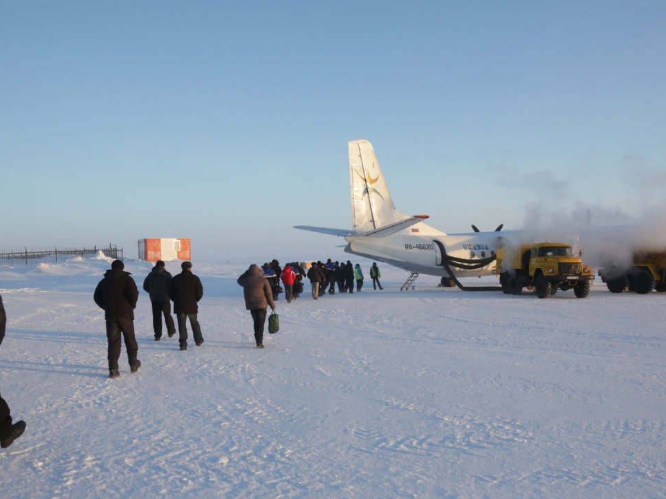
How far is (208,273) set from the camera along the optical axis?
126ft

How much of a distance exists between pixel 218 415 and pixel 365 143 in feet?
62.6

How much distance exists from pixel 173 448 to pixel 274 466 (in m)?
1.06

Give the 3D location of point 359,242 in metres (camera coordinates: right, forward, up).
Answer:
(1.17, 23.41, 0.27)

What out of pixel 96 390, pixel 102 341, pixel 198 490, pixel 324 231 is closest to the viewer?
pixel 198 490

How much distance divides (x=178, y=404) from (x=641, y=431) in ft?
16.1

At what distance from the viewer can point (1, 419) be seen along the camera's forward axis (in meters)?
4.74

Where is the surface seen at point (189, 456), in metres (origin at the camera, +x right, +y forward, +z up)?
(-1.23, 4.60, -1.78)

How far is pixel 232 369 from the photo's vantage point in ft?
27.2

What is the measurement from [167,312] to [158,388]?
3.86 meters

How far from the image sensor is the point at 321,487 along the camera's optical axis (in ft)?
12.9

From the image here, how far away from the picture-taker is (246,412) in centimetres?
592

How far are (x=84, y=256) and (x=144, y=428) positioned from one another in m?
51.8

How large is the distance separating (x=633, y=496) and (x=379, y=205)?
20.3 m

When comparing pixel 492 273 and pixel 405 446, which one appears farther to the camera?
pixel 492 273

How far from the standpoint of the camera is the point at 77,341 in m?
11.3

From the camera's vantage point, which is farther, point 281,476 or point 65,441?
point 65,441

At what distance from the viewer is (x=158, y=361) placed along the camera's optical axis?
900 cm

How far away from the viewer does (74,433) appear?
5.28 metres

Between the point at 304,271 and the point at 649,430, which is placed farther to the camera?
the point at 304,271

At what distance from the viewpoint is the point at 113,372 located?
7.74m

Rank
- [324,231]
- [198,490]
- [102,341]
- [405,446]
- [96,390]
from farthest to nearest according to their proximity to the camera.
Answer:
[324,231], [102,341], [96,390], [405,446], [198,490]

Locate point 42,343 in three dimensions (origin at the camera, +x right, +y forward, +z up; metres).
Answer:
(-5.94, 11.06, -1.92)
